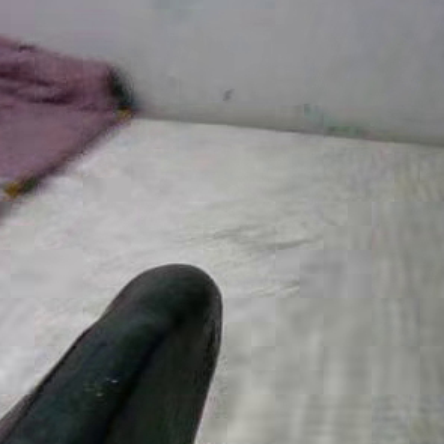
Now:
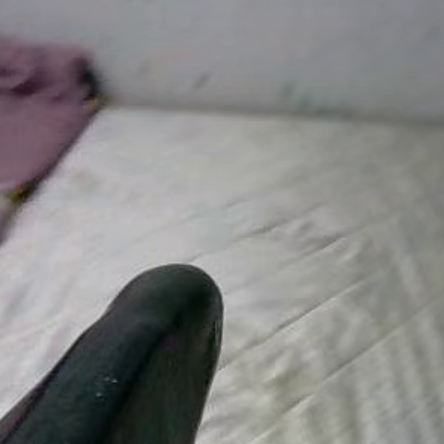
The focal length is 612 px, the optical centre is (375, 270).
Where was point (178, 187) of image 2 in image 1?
[168, 190]
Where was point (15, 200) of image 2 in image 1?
[11, 193]
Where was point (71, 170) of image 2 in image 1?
[77, 171]
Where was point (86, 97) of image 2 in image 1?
[116, 108]
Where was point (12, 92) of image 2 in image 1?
[49, 101]
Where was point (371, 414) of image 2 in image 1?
[248, 411]
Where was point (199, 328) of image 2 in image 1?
on the gripper
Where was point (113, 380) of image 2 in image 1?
on the gripper
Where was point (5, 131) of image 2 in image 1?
[31, 134]
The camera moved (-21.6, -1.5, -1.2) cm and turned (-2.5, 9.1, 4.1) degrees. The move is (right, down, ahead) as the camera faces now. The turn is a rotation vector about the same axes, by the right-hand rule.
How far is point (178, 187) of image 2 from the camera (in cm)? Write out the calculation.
Match in image 1: (168, 190)
Lens distortion: small
Without the rotation = (168, 190) rotated by (2.5, -9.1, -4.1) degrees = (44, 176)
Shift in x = 44 − 178 = -134 px
Pixels from centre = 44 − 375 = -331 px
Depth = (focal length × move right − pixels from centre × move ahead) ÷ shift = (612 × (-21.6) − (-331) × (-1.2)) ÷ (-134) = (-13219.2 − 397.2) ÷ (-134) = -13616.4 ÷ (-134) = 101.6 cm
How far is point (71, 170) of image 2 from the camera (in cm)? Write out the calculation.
Match in image 1: (77, 171)
Lens distortion: small
Without the rotation = (77, 171) rotated by (2.5, -9.1, -4.1) degrees = (-66, 160)
Shift in x = -66 − 71 = -137 px
Pixels from centre = -66 − 375 = -441 px
Depth = (focal length × move right − pixels from centre × move ahead) ÷ shift = (612 × (-21.6) − (-441) × (-1.2)) ÷ (-137) = (-13219.2 − 529.2) ÷ (-137) = -13748.4 ÷ (-137) = 100.4 cm
